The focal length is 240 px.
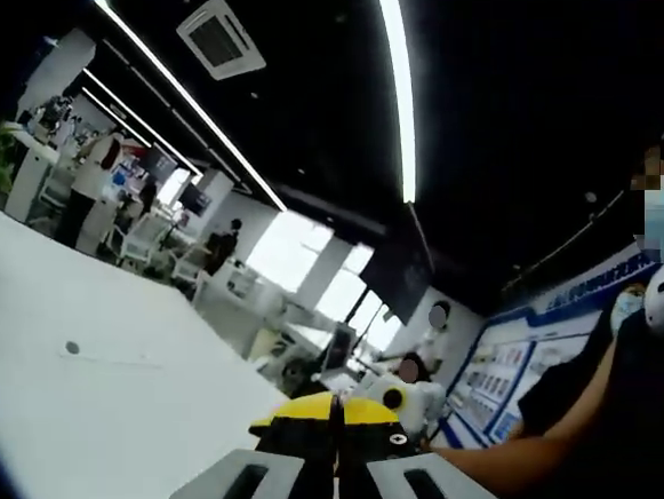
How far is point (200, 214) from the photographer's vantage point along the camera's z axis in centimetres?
342.5

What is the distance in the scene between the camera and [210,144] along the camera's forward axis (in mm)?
4745

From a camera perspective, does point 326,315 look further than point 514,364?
Yes

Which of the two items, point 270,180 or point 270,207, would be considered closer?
point 270,180

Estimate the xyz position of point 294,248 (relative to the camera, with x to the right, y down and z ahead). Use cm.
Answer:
(-88.7, -1.9, 567.9)

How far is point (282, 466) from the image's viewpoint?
0.045m

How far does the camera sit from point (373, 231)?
445.8cm

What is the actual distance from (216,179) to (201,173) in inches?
26.15

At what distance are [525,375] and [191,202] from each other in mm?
4700

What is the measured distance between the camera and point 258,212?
6277 millimetres

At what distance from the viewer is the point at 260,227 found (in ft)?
19.935

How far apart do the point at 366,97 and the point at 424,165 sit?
38.55 inches

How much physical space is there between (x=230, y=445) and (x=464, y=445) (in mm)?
2541

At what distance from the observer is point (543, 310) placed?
188.3 cm

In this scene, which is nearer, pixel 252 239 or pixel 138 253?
pixel 138 253

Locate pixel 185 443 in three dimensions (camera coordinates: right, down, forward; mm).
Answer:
(-285, 350, 281)

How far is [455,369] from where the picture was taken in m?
3.642

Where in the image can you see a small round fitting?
[72,348]
